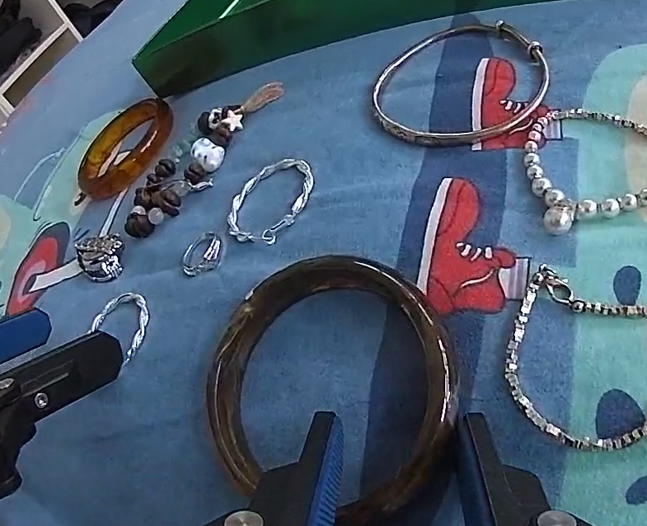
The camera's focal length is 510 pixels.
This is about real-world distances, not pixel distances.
[INFO] Euclidean distance the point at 422,185 to the point at 601,220: 5.9 cm
[INFO] the point at 487,385 camera distance: 11.6 cm
[INFO] line length the point at 618,257 to the point at 244,238: 12.9 cm
[INFO] farther object (the point at 244,238 | the point at 422,185): The point at 244,238
[INFO] farthest of the point at 618,257 and the point at 508,231: The point at 508,231
